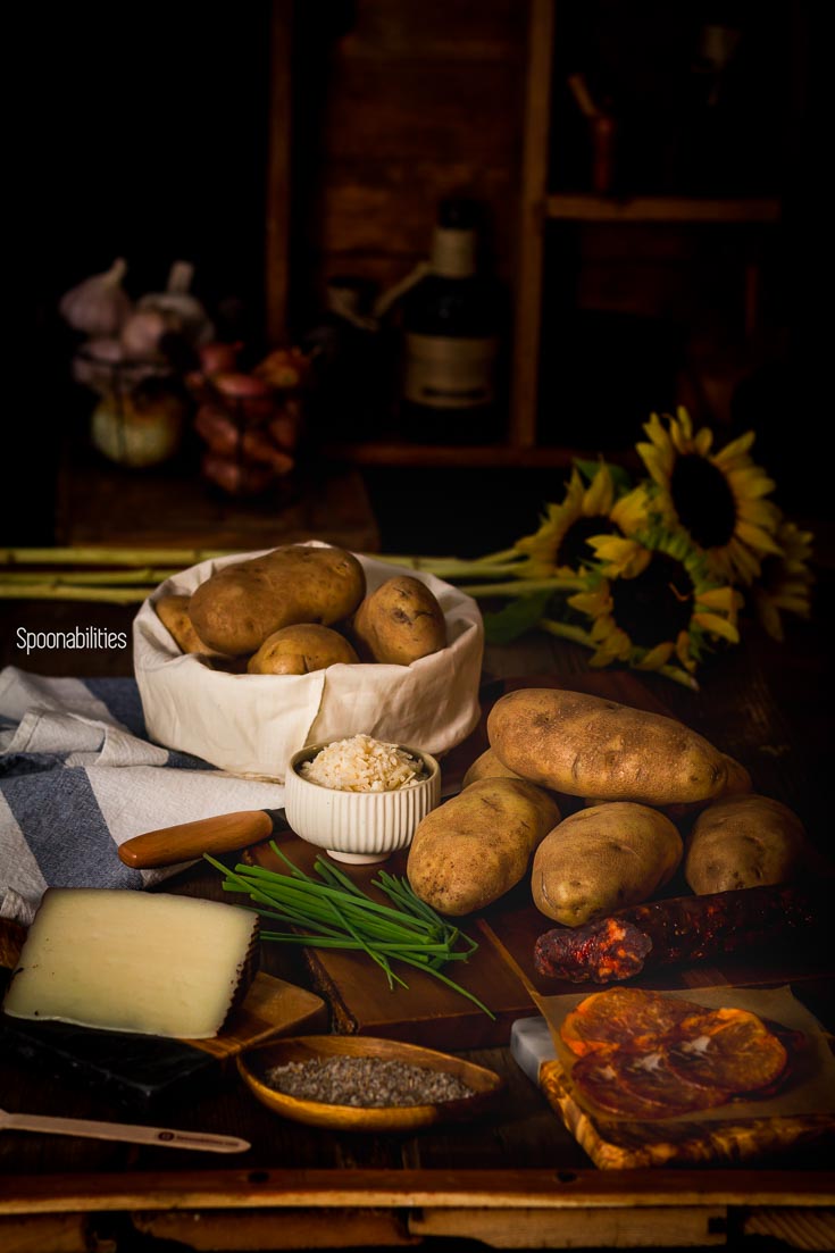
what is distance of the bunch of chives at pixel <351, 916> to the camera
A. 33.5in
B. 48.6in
B
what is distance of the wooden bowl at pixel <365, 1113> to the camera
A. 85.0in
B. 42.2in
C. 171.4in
B
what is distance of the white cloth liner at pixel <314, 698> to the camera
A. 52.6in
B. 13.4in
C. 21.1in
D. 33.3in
A
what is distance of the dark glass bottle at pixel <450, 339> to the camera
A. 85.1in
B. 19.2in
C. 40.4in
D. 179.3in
A
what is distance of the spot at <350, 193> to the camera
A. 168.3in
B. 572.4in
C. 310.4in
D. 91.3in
D
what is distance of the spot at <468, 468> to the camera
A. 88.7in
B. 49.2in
A
